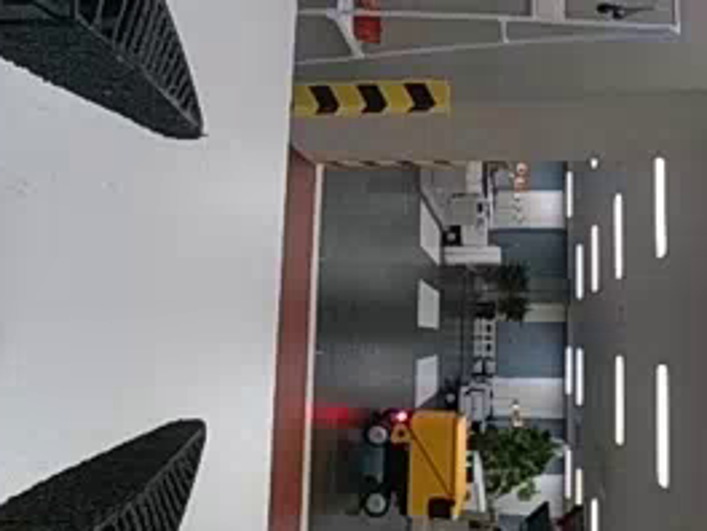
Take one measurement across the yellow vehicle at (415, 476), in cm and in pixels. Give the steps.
True span ≈ 73.5 cm
Endpoints: (415, 411), (415, 516)
Span in pixels = 516 - 411 = 105 px
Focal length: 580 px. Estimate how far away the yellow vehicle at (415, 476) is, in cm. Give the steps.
Depth = focal length × true span / span in pixels = 580 × 73.5 / 105 = 406.0 cm
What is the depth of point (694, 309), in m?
5.308
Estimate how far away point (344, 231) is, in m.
3.817
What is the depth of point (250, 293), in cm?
50.5
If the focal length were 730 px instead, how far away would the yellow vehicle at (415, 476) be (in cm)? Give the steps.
Depth = focal length × true span / span in pixels = 730 × 73.5 / 105 = 511.0 cm
